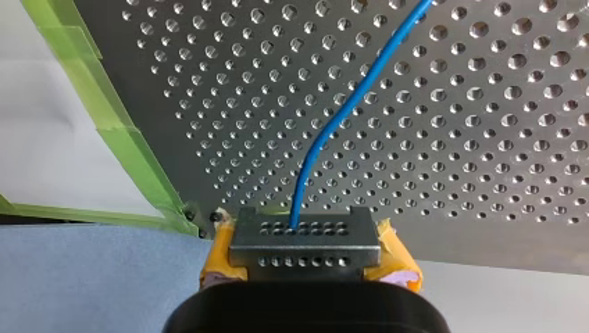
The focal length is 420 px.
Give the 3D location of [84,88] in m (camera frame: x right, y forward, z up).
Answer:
(-0.168, 0.333, 0.071)

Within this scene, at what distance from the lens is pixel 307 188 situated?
35.0cm

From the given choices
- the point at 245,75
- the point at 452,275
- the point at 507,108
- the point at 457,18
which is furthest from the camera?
the point at 452,275

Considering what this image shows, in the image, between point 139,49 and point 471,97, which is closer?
point 471,97

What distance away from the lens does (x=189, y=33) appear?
0.884 ft

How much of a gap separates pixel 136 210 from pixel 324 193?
234 mm

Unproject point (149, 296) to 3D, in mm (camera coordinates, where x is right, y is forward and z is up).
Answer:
(-200, 572, -161)

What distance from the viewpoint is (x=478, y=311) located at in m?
0.481

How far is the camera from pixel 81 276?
0.573 m

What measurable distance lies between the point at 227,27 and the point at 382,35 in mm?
95

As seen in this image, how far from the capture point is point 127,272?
1.824 feet

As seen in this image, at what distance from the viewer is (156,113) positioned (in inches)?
13.09

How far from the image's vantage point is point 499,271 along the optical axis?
41.5 cm

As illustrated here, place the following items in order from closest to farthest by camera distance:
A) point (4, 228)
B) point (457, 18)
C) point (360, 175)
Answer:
point (457, 18) < point (360, 175) < point (4, 228)

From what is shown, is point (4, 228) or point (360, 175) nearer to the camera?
point (360, 175)

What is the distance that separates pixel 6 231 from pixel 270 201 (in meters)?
0.406

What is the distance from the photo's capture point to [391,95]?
0.859 feet

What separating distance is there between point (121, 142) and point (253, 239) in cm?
29.7

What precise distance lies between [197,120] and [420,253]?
223 mm

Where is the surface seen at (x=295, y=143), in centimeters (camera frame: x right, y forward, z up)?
(-0.1, 31.9, 2.7)

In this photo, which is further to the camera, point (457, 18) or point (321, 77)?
point (321, 77)

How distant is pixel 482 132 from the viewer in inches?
10.40

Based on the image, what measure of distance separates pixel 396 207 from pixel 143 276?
0.373 m
